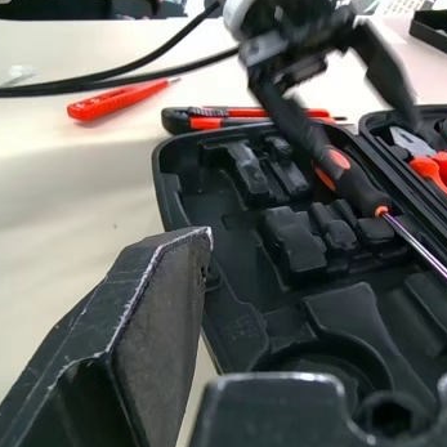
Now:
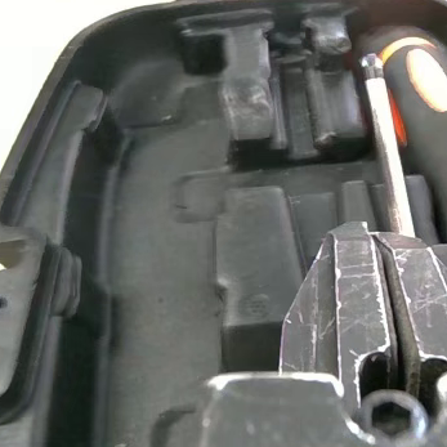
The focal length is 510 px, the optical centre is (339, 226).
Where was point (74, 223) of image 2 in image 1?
hidden
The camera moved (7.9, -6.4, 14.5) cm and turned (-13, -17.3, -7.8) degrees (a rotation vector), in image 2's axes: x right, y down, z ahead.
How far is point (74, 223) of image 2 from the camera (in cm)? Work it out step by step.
In image 1: hidden, so can't triangulate
Depth by eye ≈ 13.2 cm
